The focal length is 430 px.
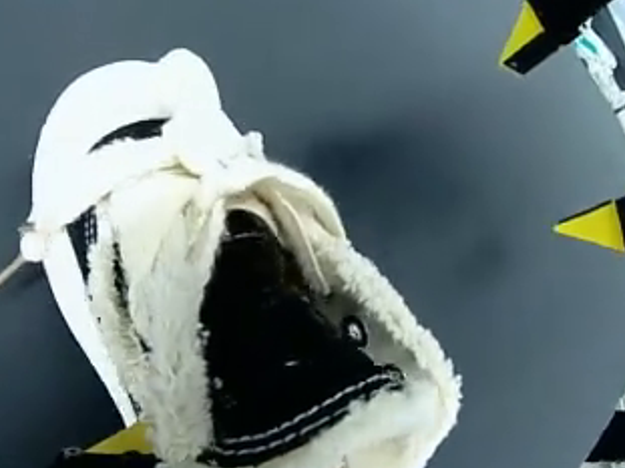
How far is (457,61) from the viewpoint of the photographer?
0.320 metres

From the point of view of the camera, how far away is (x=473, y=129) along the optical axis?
29.6 cm

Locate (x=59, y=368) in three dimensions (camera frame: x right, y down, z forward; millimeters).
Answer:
(-110, 61, 158)

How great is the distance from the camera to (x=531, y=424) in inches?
9.49

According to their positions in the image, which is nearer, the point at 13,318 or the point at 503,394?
the point at 13,318

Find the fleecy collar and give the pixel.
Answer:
[143, 332]

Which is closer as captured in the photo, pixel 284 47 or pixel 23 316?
pixel 23 316

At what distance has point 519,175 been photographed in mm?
301

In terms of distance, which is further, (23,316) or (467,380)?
(467,380)

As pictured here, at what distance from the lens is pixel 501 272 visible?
0.864ft

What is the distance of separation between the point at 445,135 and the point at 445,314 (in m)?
0.121

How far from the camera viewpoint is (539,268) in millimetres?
280

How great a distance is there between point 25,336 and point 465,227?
0.838 ft

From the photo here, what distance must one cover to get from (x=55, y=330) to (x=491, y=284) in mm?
251

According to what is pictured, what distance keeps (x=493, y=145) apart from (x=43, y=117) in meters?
0.303

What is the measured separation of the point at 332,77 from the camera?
0.263m

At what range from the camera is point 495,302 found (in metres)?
0.254

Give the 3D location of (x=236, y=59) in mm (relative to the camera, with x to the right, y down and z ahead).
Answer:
(-41, -108, 243)
